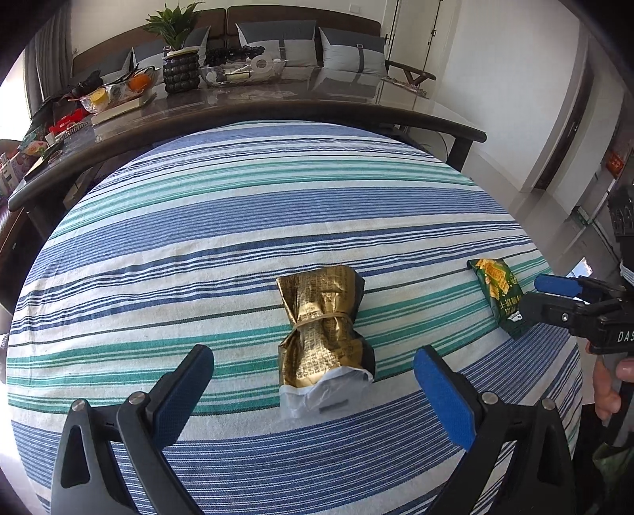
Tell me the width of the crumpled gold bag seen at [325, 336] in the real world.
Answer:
Roughly 0.044 meters
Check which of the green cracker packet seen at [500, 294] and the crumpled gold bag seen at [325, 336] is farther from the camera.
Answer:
The green cracker packet
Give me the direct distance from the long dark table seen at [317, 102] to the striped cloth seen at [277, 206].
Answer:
Roughly 0.299 meters
